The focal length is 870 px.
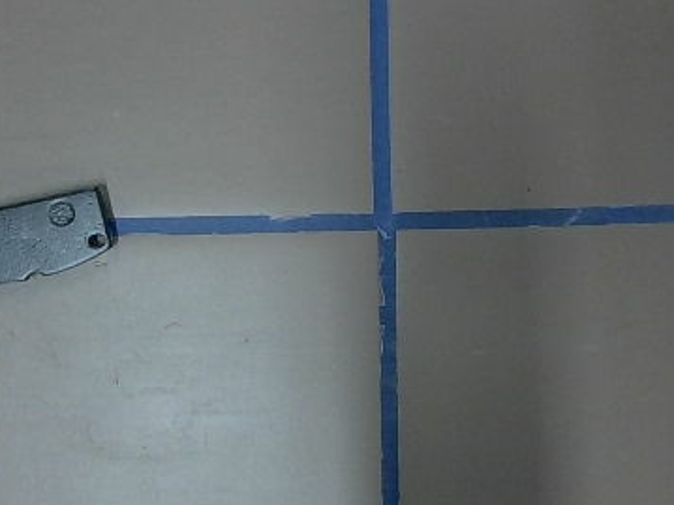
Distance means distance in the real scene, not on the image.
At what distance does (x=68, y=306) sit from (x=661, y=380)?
33.3 cm

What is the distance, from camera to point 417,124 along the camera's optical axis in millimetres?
478

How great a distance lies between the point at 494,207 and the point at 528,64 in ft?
0.26

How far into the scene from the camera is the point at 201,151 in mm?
477

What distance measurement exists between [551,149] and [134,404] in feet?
0.89

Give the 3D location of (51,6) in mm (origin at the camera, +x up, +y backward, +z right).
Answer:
(133, -471, -154)

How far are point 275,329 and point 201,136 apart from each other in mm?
114

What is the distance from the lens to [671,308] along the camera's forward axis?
0.49m

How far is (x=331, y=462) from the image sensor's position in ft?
1.60

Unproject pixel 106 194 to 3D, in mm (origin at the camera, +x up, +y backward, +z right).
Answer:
(32, -477, -127)

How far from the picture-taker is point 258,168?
18.82 inches

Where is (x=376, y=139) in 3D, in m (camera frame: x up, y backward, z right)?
(0.062, -0.478, 0.021)

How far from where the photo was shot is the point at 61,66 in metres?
0.47

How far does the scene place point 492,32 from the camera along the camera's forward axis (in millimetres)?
476

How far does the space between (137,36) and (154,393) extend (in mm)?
196

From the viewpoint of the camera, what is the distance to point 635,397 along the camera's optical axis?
1.604 ft

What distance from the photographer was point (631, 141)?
48.1 cm

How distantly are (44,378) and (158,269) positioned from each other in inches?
3.51
